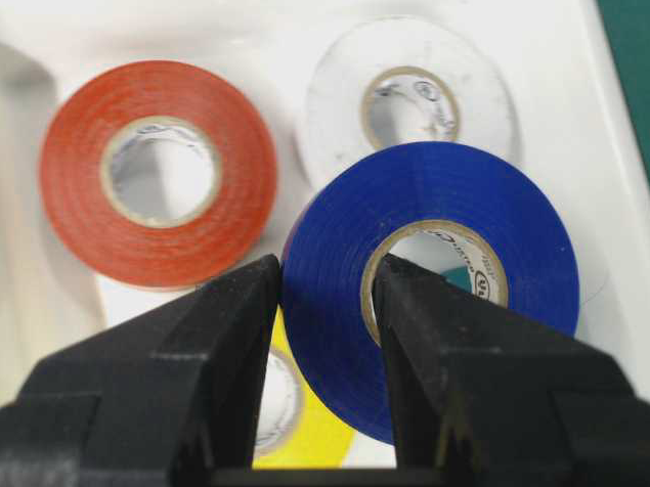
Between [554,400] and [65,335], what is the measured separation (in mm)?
175

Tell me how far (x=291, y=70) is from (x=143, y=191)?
0.070m

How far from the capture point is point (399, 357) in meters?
0.128

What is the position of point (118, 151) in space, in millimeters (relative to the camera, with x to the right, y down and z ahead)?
(-66, -29, 212)

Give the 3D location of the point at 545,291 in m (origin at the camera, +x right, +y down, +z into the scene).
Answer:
(0.049, 0.011, 0.148)

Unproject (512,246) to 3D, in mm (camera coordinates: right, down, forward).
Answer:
(42, 1, 149)

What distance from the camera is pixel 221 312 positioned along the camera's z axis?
0.363 ft

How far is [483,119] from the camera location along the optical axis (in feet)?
0.832

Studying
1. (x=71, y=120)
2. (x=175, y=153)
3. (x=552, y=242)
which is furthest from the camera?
(x=175, y=153)

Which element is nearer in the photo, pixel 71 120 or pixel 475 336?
pixel 475 336

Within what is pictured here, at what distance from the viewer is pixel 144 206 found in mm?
226

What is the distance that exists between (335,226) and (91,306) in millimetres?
109

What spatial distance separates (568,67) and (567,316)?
0.119 metres

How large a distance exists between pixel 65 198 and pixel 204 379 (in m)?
0.134

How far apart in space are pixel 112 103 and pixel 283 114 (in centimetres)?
6.1

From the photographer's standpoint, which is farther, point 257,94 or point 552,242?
point 257,94

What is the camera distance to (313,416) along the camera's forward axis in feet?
0.682

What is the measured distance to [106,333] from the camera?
9.9 cm

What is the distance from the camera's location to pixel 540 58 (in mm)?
243

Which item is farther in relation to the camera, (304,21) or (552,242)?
(304,21)

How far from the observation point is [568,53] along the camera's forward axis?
0.760 ft

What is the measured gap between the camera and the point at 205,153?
0.219 m

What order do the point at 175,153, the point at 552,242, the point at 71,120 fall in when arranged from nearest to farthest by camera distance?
the point at 552,242
the point at 71,120
the point at 175,153
